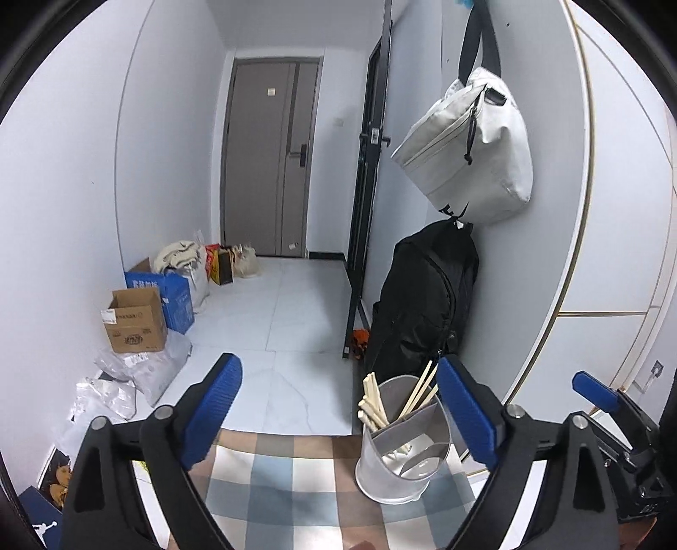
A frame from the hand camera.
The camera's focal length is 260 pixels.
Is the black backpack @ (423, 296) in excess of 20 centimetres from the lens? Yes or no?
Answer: yes
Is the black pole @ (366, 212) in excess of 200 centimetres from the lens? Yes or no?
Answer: no
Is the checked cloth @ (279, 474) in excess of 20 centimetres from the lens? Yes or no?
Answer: yes
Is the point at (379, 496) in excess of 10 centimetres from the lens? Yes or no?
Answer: yes
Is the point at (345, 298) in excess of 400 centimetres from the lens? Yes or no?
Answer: no
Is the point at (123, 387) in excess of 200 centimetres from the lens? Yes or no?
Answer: no
